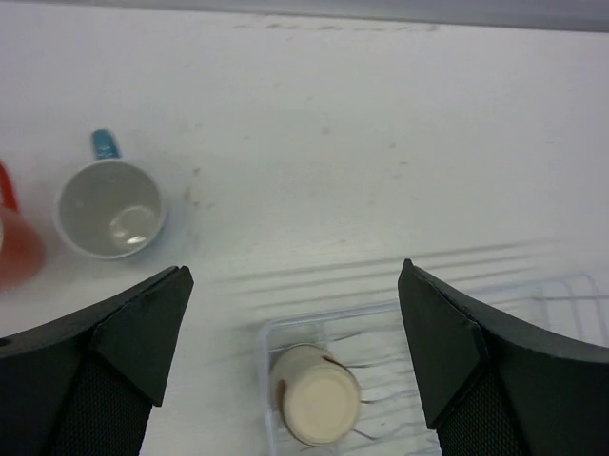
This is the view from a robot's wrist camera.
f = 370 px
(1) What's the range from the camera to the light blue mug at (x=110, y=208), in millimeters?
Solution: 355 millimetres.
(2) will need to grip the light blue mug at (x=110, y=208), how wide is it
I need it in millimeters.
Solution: 81 millimetres.
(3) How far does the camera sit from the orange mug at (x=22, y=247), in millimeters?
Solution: 308 millimetres.
